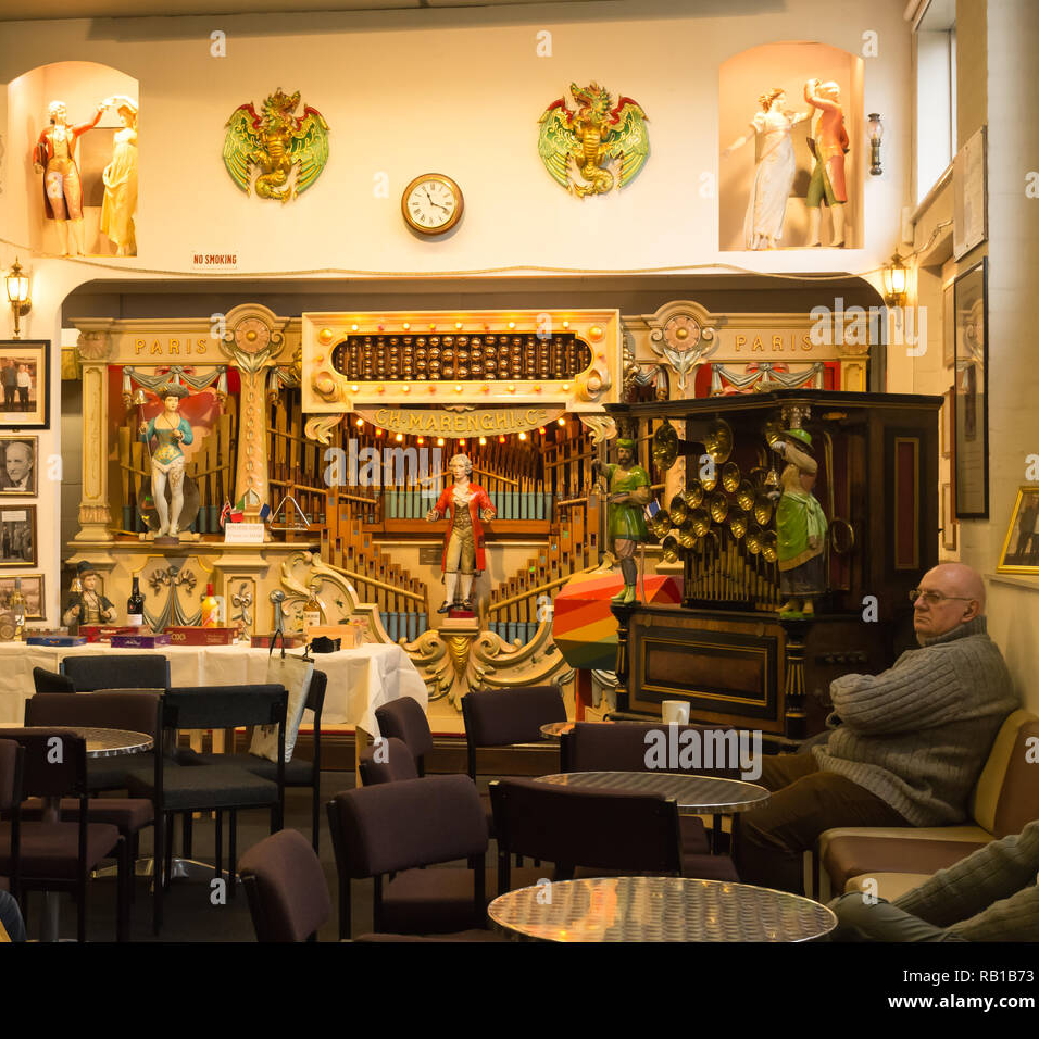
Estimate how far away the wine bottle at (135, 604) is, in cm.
855.5
